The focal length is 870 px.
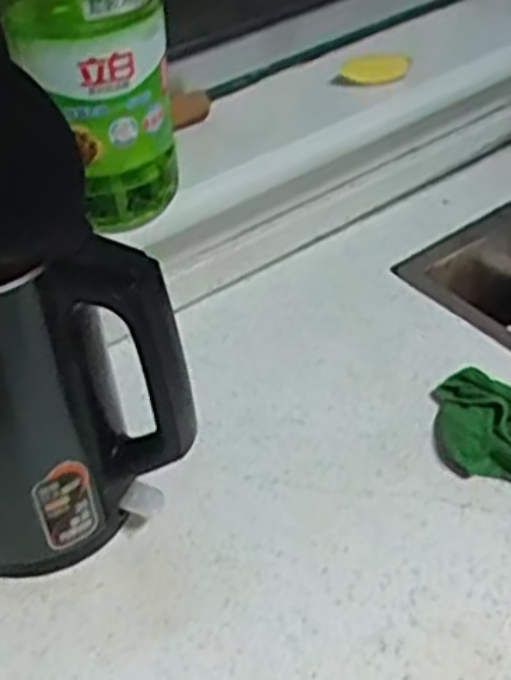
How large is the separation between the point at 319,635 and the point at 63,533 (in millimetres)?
188

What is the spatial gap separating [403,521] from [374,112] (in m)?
0.41

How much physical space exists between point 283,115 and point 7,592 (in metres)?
0.47

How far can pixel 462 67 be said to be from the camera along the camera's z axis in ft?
2.79

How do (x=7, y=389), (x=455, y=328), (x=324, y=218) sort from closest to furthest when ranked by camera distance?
(x=7, y=389) → (x=455, y=328) → (x=324, y=218)

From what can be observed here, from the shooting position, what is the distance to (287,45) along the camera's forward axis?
0.86 metres

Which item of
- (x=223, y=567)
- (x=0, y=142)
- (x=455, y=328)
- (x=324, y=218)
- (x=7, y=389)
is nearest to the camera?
(x=0, y=142)

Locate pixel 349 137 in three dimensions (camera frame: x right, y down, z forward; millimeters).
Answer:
(89, -191, 849)

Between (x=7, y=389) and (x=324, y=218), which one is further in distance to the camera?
(x=324, y=218)

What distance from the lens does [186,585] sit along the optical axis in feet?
1.97

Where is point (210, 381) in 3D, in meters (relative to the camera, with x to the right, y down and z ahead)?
(-0.038, 0.035, 0.727)

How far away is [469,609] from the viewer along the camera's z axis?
59.1cm

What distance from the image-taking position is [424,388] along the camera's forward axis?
2.404ft

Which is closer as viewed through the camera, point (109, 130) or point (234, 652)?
point (234, 652)

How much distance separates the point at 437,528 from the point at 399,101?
42.7 cm

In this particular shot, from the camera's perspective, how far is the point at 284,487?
66.8 cm

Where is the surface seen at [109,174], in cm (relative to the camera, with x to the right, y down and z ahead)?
(-10.8, -12.2, 65.0)

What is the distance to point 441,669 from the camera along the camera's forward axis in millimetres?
553

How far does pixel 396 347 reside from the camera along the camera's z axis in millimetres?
767

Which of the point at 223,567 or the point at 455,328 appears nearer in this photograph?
the point at 223,567

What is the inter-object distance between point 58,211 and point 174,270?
305 mm

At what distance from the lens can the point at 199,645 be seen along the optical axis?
0.57 metres

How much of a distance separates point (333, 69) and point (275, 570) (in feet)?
1.52
